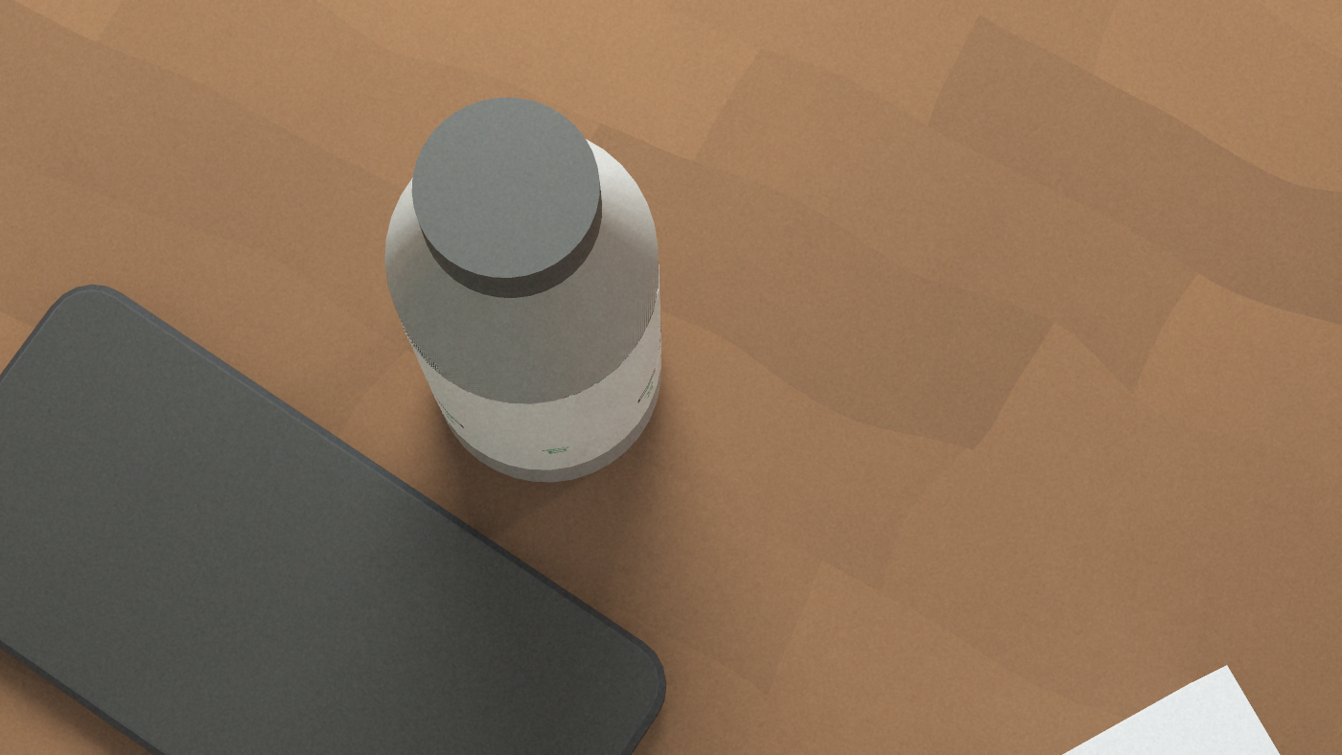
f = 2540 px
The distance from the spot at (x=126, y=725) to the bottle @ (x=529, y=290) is 15.8 cm.
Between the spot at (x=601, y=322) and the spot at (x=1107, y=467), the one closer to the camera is the spot at (x=601, y=322).
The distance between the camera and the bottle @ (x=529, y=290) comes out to 41.2 cm.
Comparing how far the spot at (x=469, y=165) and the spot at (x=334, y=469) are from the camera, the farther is the spot at (x=334, y=469).
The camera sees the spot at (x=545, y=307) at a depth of 42.2 cm.
